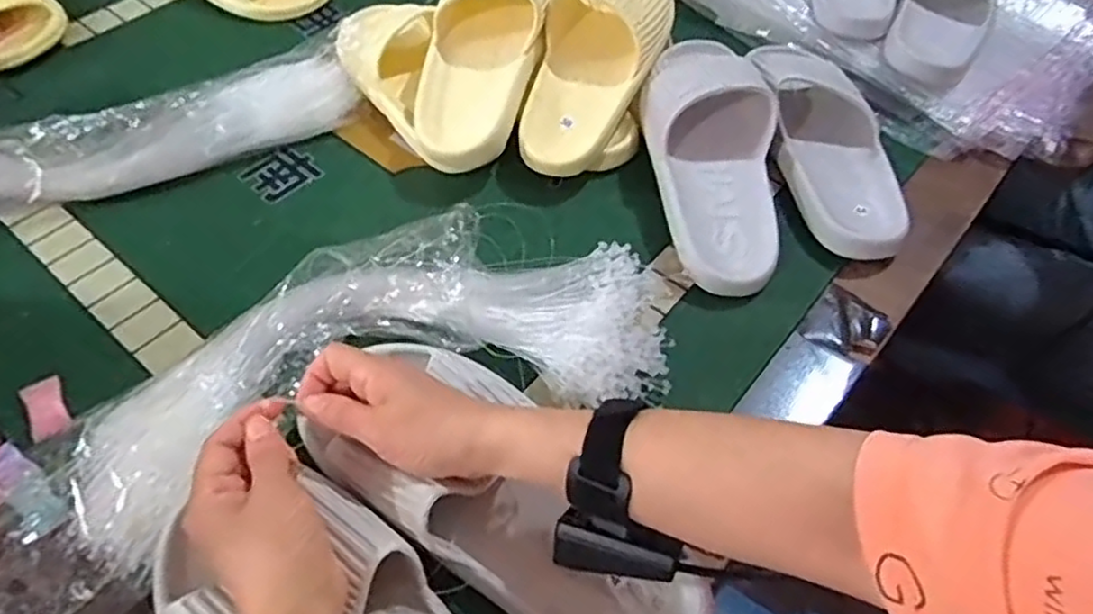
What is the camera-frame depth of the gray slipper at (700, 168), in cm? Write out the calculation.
Opposite edges: (706, 39), (710, 294)
True size parallel to the image plane: about 21.7 cm
Size in the image = sqrt((710 - 706)^2 + (294 - 39)^2) = 255 px
Focal length: about 690 px
Depth = focal length * true size / size in the image = 690 * 21.7 / 255 = 58.7 cm
